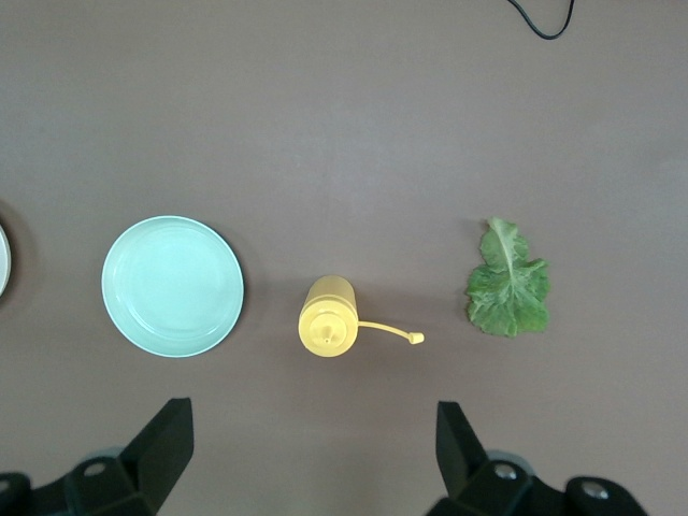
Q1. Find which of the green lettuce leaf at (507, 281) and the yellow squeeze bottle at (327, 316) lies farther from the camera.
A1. the green lettuce leaf

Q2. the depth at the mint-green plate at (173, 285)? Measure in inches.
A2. approximately 23.3 inches

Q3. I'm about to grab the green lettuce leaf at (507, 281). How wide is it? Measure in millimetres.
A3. approximately 110 millimetres

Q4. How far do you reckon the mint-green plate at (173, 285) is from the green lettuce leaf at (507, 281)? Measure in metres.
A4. approximately 0.468 metres

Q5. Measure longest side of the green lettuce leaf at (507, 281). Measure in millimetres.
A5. approximately 158 millimetres

